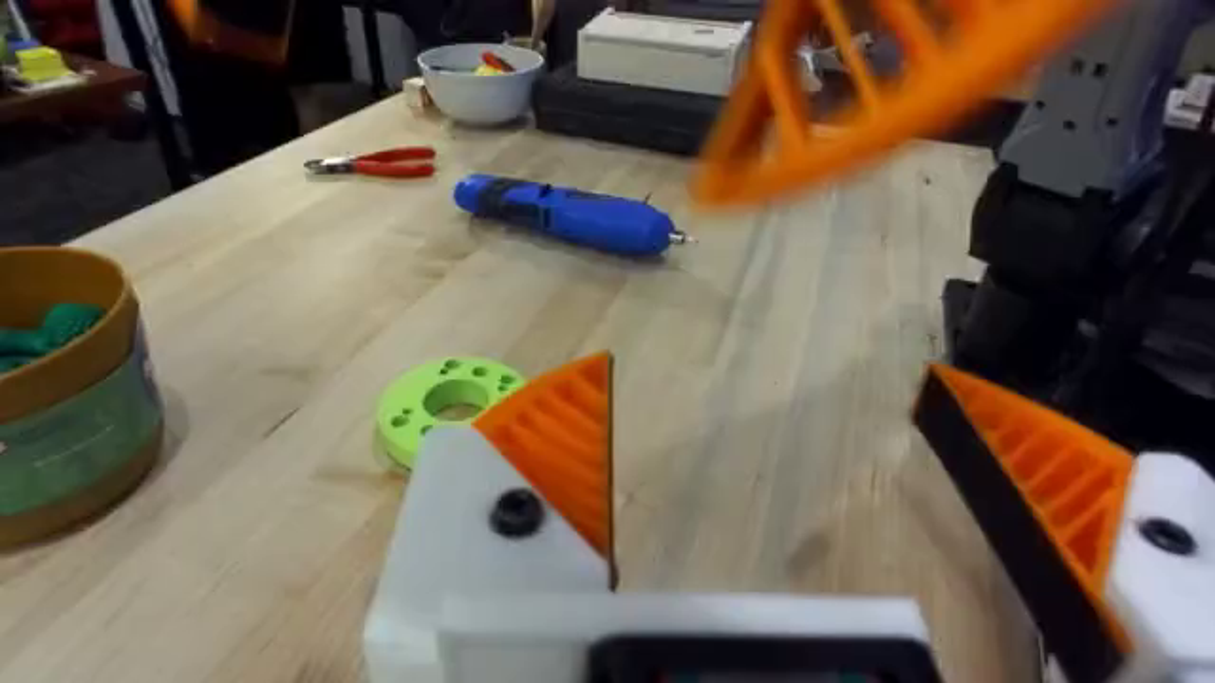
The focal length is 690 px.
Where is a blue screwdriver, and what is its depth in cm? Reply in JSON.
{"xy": [572, 213], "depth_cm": 58.2}
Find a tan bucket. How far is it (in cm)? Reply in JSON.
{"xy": [67, 387], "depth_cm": 30.4}
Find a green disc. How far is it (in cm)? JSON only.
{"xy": [447, 406], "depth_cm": 41.9}
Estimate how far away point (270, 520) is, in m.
0.35
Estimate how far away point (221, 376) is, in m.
0.44
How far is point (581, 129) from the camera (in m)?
0.82
